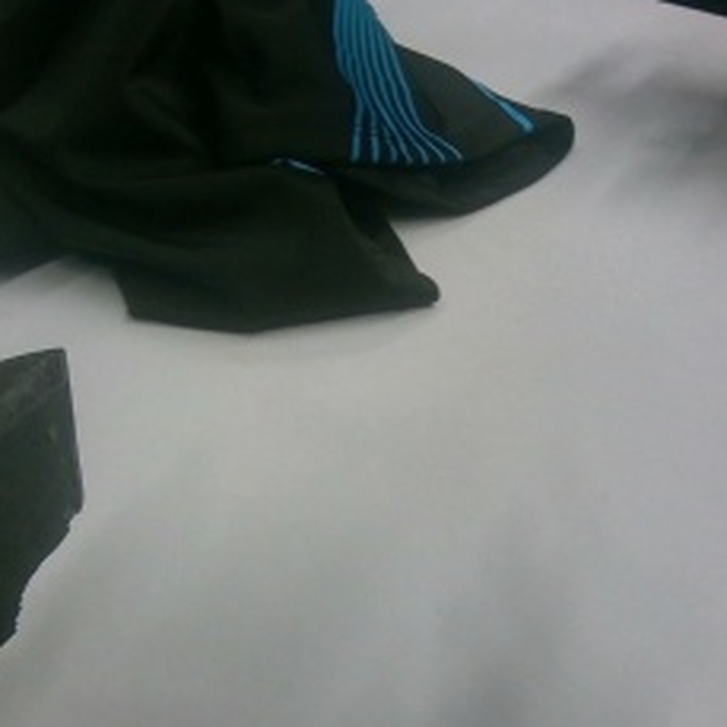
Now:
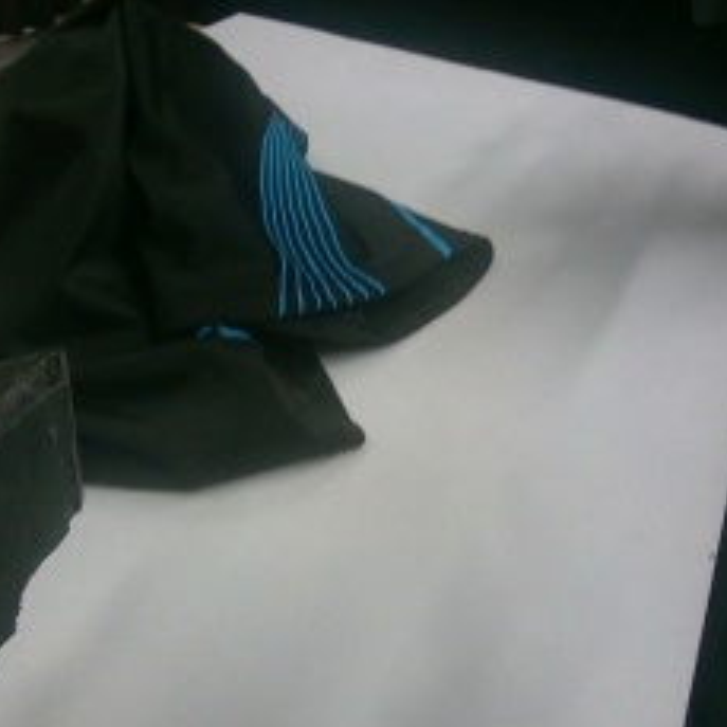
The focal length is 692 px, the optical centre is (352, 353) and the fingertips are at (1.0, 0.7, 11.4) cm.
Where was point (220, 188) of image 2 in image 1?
[296, 13]
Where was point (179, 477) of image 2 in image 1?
[241, 316]
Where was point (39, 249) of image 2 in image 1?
[100, 54]
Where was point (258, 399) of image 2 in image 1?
[328, 240]
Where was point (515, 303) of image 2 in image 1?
[595, 193]
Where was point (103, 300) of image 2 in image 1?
[164, 120]
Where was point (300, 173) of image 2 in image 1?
[373, 25]
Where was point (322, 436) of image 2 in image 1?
[393, 290]
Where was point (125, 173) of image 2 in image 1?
out of view
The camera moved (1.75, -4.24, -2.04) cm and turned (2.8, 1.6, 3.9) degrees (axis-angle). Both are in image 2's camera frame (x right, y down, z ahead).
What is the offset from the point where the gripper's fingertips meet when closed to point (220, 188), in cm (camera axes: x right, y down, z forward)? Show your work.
In image 1: (296, 13)
Lens distortion: small
Without the rotation = (296, 13) rotated by (-2.8, -1.6, -3.9) degrees = (257, 58)
Shift in y = 58 - 188 = -130 px
Pixels from centre = 58 - 353 = -295 px
Depth = (focal length × move down - pixels from centre × move ahead) / shift = (692 × (-4.24) - (-295) × (-2.04)) / (-130) = (-2934.08 - 601.8) / (-130) = -3535.88 / (-130) = 27.2 cm
Right of the camera = (x - centre x) × depth / focal length = (220 - 352) × 27.2 / 692 = -5.2 cm
Down from the camera = (y - centre y) × depth / focal length = (188 - 353) × 27.2 / 692 = -6.5 cm
Offset = (right, down, depth) - fingertips = (-5.2, -6.5, 27.2) - (1.0, 0.7, 11.4) = (-6.2, -7.2, 15.8) cm
Would the fingertips close on that exact spot? no
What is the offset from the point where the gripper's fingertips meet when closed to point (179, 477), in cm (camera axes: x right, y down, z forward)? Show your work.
In image 1: (241, 316)
Lens distortion: small
Without the rotation = (241, 316) rotated by (-2.8, -1.6, -3.9) degrees = (220, 358)
Shift in y = 358 - 477 = -119 px
Pixels from centre = 358 - 353 = 5 px
Depth = (focal length × move down - pixels from centre × move ahead) / shift = (692 × (-4.24) - 5 × (-2.04)) / (-119) = (-2934.08 - (-10.2)) / (-119) = -2923.88 / (-119) = 24.6 cm
Right of the camera = (x - centre x) × depth / focal length = (179 - 352) × 24.6 / 692 = -6.2 cm
Down from the camera = (y - centre y) × depth / focal length = (477 - 353) × 24.6 / 692 = 4.4 cm
Offset = (right, down, depth) - fingertips = (-6.2, 4.4, 24.6) - (1.0, 0.7, 11.4) = (-7.2, 3.7, 13.2) cm
Would the fingertips close on that exact spot? no
